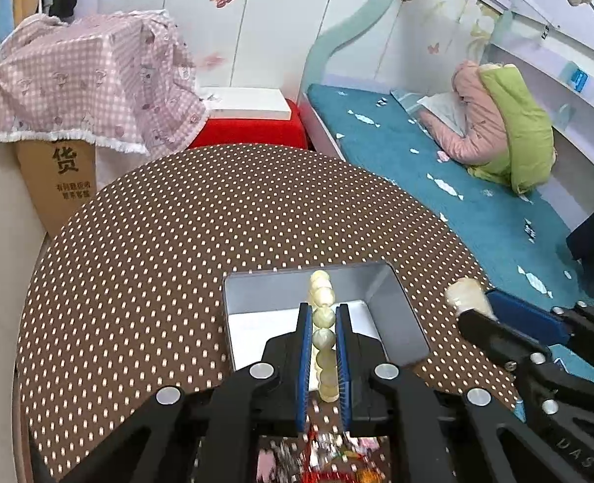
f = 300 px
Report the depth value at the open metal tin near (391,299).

~251 mm.

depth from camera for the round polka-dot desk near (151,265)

~286 mm.

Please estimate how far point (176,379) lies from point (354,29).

~1643 mm.

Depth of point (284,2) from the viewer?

~1115 mm.

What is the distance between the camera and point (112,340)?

~224 mm.

